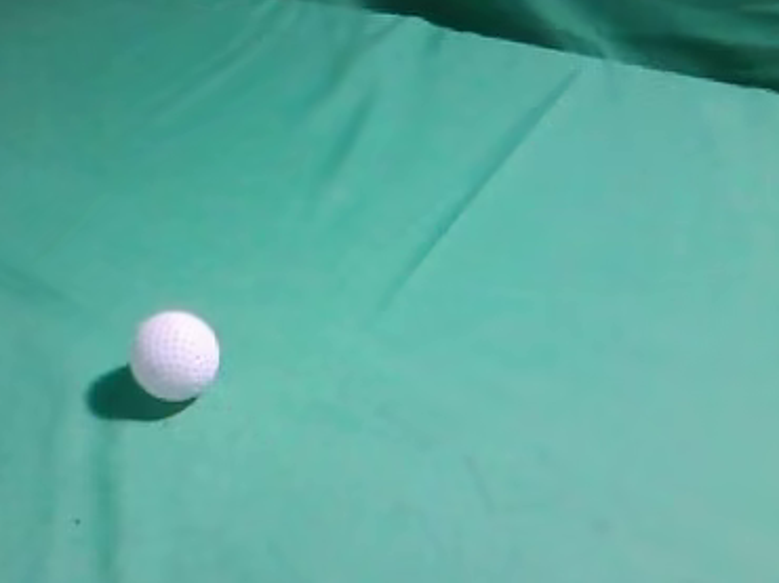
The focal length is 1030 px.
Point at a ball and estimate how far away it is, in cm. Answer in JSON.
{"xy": [173, 354], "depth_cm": 44.0}
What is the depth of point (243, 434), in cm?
44.7
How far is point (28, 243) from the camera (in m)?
0.56
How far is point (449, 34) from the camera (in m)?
0.69
